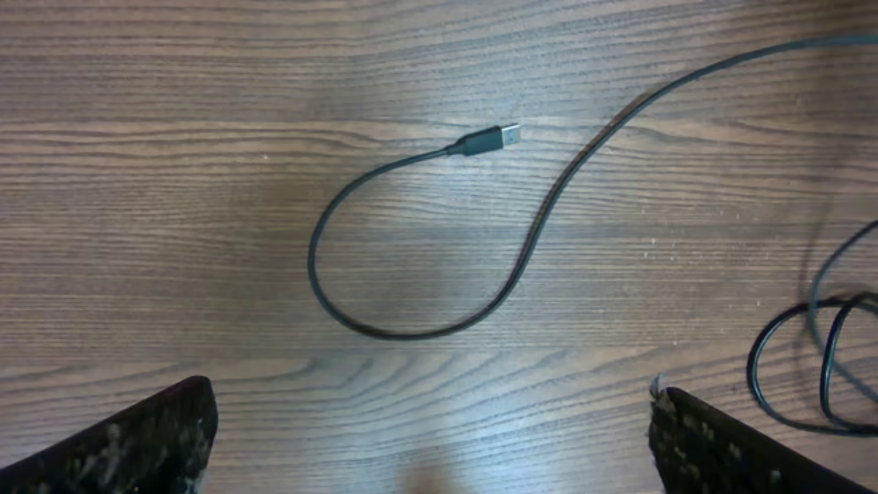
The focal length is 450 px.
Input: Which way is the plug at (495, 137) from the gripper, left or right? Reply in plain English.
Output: The plug at (495, 137)? right.
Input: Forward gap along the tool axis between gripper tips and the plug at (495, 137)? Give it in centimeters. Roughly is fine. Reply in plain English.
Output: Around 22cm to go.
